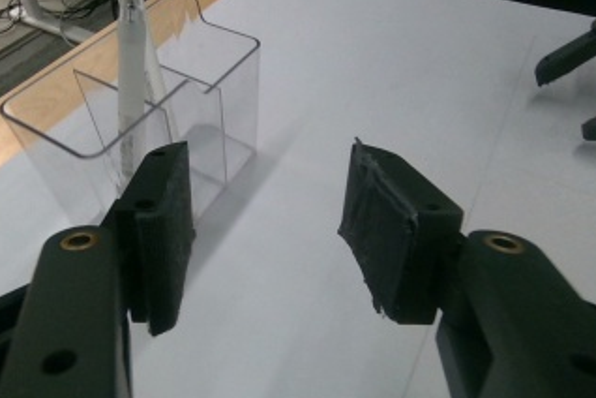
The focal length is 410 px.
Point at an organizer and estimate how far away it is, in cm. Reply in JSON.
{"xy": [60, 109], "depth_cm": 20.1}
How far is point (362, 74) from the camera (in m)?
0.35
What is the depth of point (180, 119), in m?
0.19
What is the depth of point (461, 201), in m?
0.26
